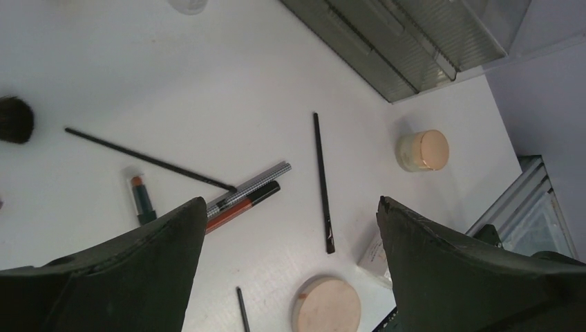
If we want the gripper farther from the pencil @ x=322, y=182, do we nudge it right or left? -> left
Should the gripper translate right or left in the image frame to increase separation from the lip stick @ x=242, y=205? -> right
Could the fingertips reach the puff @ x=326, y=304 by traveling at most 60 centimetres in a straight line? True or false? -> true
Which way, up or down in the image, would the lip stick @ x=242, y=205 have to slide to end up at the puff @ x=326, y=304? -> down
